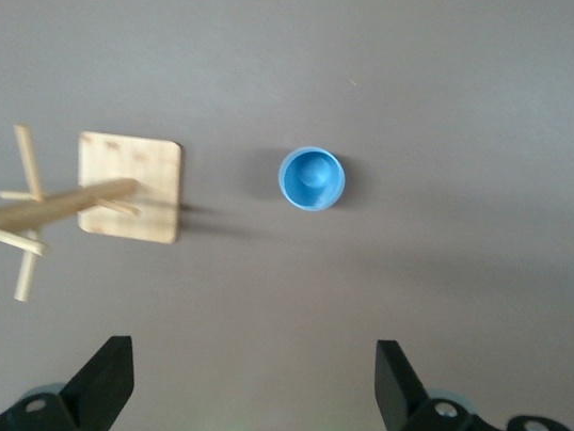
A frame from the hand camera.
The surface at (80, 399) is how far from the camera in centimeters? Roughly is fine. Say it as you would aloud. Eleven centimetres
Say the depth of the cup at pixel (311, 178). Report lengths in centimeters. Roughly is fine. Say it as you would aloud. Sixty-one centimetres
The surface at (549, 170) — depth in centimeters? Roughly is fine. Say it as you would aloud. Fifty-nine centimetres
